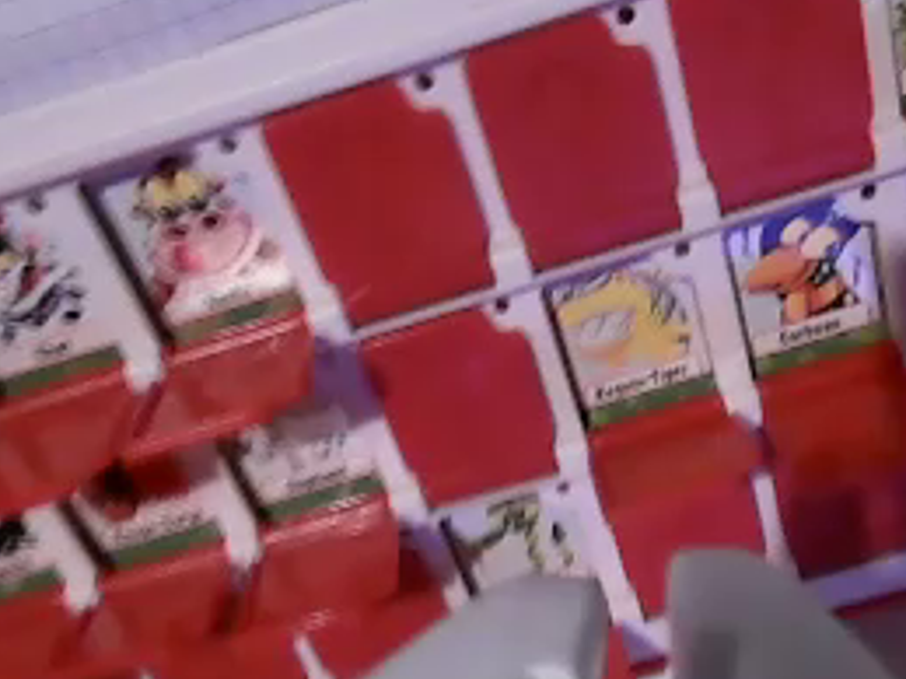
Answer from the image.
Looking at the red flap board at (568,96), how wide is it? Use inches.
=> About 1.0 in, judging by the image.
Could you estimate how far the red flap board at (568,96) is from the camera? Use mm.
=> The red flap board at (568,96) sits about 179 mm away.
